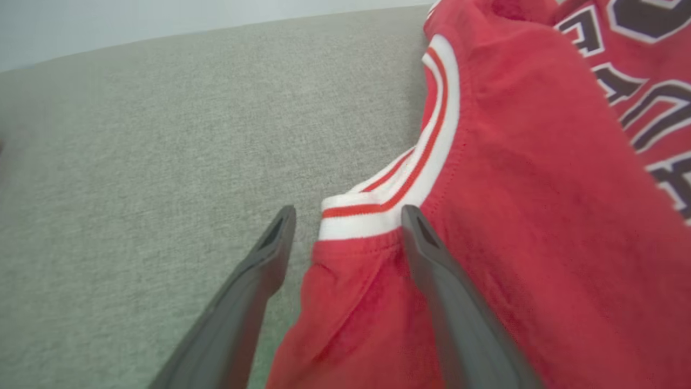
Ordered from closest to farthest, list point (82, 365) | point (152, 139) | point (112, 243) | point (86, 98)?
point (82, 365), point (112, 243), point (152, 139), point (86, 98)

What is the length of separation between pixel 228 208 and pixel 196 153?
0.043 m

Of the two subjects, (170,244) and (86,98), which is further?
(86,98)

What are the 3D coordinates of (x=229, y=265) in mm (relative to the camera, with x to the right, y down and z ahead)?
(-47, 24, 107)

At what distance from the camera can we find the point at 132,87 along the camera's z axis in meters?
0.182

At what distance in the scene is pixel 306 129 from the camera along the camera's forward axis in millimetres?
149

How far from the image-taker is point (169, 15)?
373 mm

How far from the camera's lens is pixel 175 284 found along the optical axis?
10.2cm

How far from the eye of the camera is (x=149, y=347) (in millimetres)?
91

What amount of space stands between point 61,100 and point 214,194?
0.170 meters

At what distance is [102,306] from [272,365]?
73 mm

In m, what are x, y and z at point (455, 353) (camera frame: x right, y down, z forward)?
(0.026, 0.035, 0.061)

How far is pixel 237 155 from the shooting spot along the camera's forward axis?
0.454 ft

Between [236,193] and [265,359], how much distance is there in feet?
0.240

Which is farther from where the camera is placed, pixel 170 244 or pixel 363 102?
pixel 363 102

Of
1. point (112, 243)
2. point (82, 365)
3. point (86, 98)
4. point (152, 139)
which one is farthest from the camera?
point (86, 98)

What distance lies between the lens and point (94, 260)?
4.23 inches

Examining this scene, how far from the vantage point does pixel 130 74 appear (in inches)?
7.71

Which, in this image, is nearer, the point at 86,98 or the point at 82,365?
the point at 82,365

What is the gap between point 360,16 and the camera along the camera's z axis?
26.5 centimetres

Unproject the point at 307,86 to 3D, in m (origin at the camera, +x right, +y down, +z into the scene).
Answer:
(-0.025, -0.080, 0.174)

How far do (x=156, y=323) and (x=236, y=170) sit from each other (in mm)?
74

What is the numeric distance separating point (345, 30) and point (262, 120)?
0.481ft
